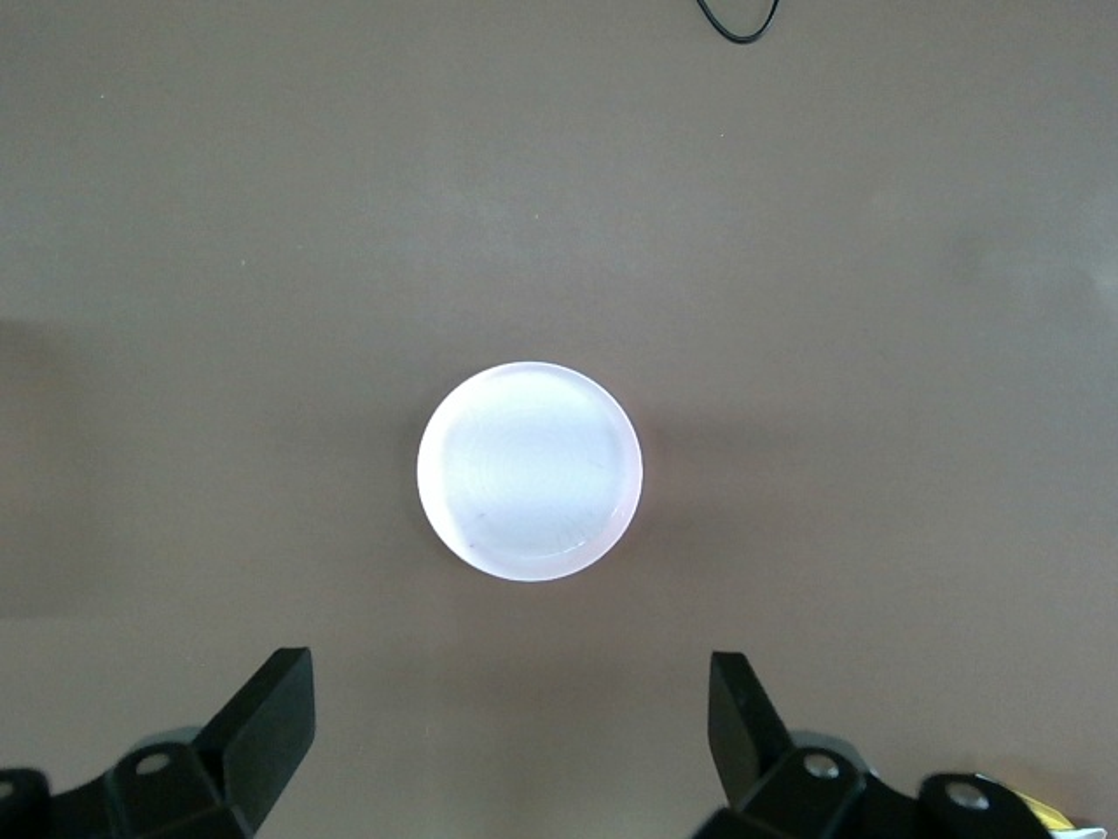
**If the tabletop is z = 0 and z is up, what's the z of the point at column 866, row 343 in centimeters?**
0.0 cm

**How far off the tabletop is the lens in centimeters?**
55.9 cm

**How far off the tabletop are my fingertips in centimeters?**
40.6 cm

